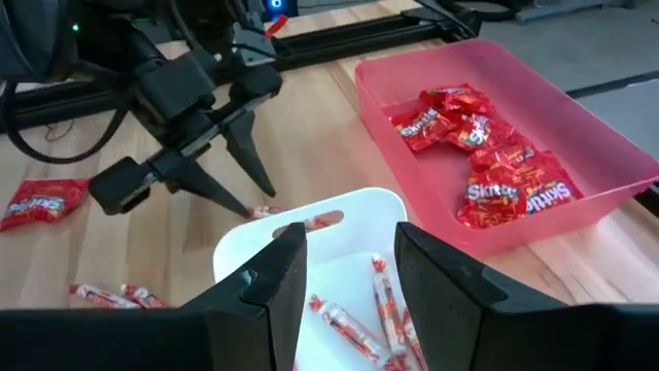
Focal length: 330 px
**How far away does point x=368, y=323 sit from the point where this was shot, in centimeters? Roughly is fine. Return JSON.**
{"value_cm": 26}

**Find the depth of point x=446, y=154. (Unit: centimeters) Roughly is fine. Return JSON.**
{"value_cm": 38}

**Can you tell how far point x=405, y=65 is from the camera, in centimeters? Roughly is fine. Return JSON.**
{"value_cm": 42}

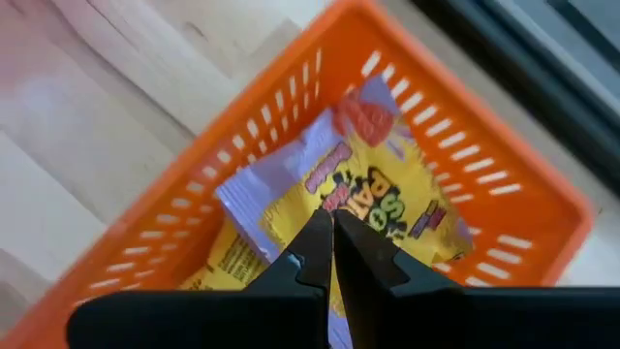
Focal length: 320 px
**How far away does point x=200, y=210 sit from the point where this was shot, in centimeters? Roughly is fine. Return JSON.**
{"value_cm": 12}

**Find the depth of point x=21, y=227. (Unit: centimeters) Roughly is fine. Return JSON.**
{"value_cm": 14}

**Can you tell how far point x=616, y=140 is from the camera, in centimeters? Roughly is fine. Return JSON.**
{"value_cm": 15}

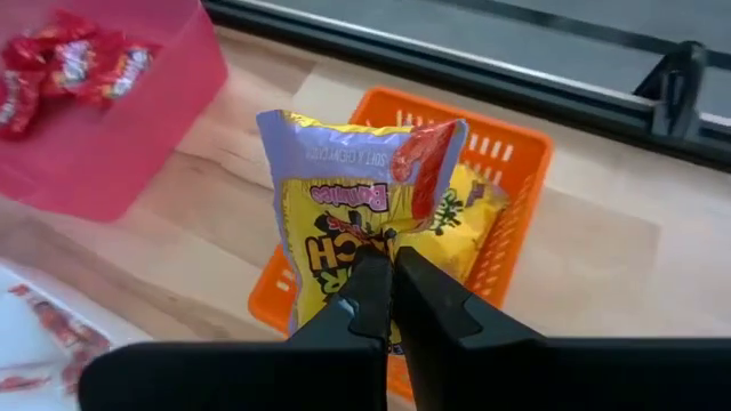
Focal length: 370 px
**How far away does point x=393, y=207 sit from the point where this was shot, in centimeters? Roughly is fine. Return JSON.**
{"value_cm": 10}

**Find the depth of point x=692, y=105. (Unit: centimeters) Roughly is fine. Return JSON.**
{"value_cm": 22}

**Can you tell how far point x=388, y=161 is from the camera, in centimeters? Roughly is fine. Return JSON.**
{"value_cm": 10}

